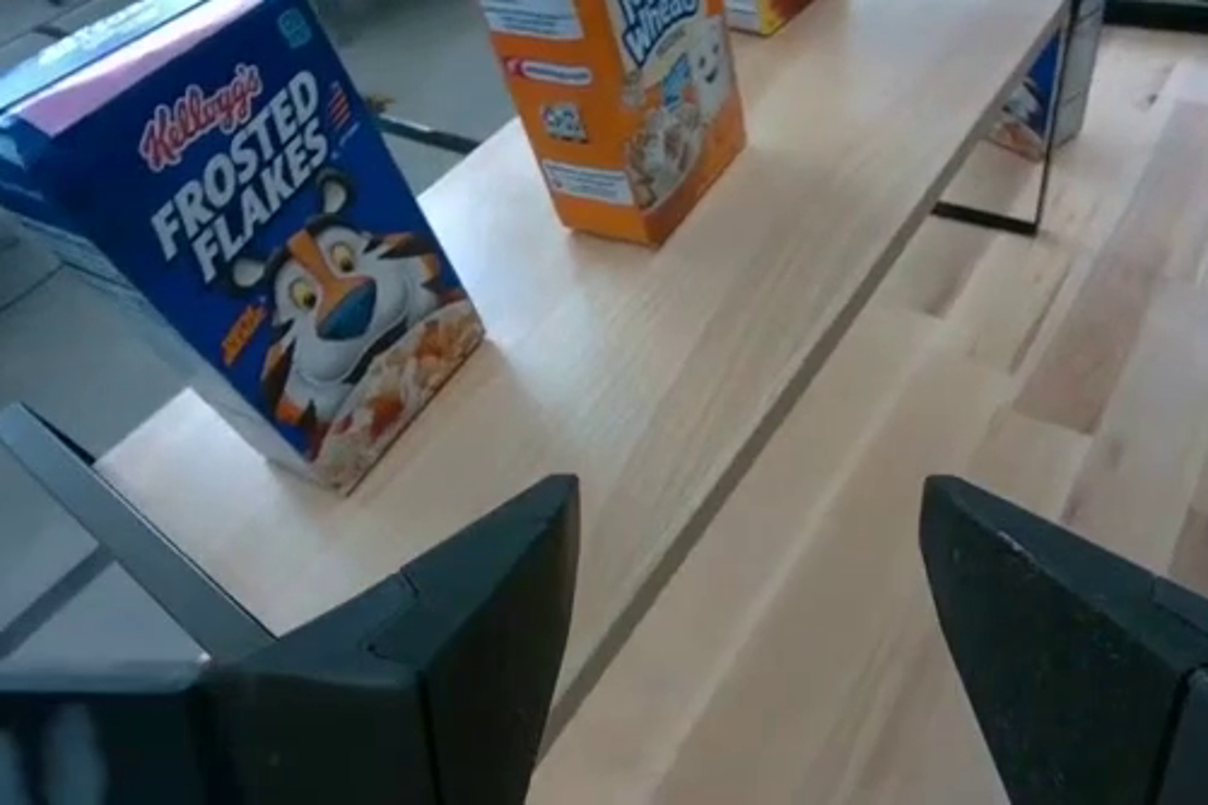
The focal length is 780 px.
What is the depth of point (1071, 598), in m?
0.072
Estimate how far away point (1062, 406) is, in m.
0.376
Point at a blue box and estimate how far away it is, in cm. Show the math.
Position in the image: (249, 251)
Opposite edges: (140, 308), (353, 85)
Span in the image = sqrt((353 - 140)^2 + (308 - 85)^2) = 308 px
Physical span: about 7.3 cm
Distance = focal length * physical span / span in the image = 780 * 7.3 / 308 = 18.5 cm
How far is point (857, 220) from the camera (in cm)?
27.0
